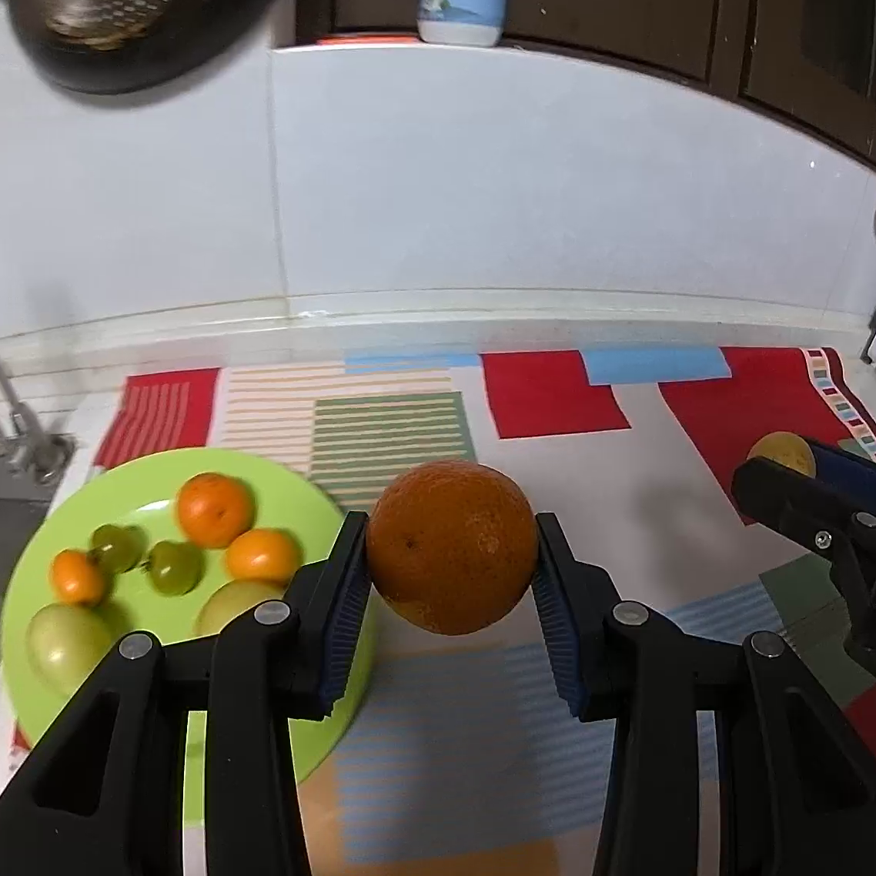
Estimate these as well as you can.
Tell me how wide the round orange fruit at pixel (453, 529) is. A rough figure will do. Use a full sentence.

The round orange fruit at pixel (453, 529) has a width of 0.04 m.

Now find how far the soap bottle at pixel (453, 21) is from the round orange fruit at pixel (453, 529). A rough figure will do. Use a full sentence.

The real-world distance between the round orange fruit at pixel (453, 529) and the soap bottle at pixel (453, 21) is approximately 0.31 m.

